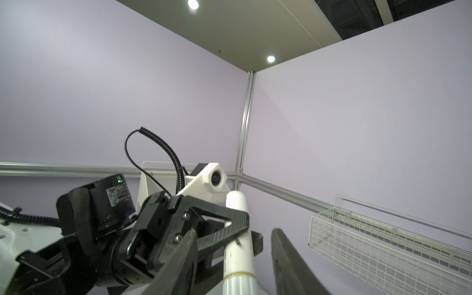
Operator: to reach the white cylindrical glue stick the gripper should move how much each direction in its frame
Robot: Right 0.4 cm / down 4.2 cm / back 0.1 cm
